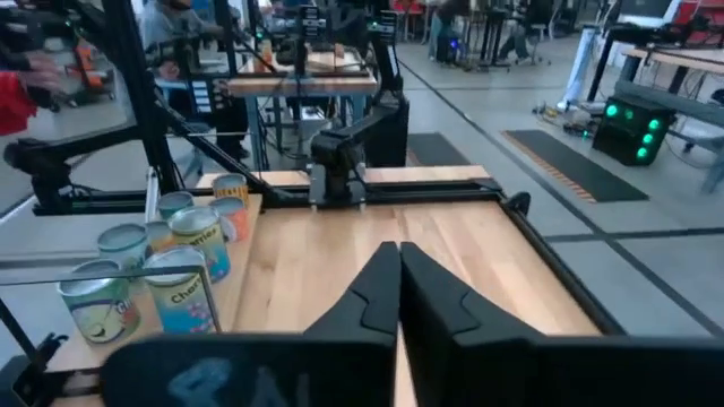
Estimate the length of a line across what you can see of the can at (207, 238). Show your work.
True size ≈ 10.8 cm
Endpoints: (181, 209), (230, 264)
Apparent size = sqrt((230 - 181)^2 + (264 - 209)^2) = 74 px
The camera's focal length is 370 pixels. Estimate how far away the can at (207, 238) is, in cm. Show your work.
Distance from the camera = focal length * true size / apparent size = 370 * 10.8 / 74 = 54.0 cm
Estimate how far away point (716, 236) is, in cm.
220.7
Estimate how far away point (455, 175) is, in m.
0.95
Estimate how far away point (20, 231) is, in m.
2.14
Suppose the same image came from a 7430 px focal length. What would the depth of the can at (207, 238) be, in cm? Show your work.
Distance from the camera = focal length * true size / apparent size = 7430 * 10.8 / 74 = 1084.4 cm
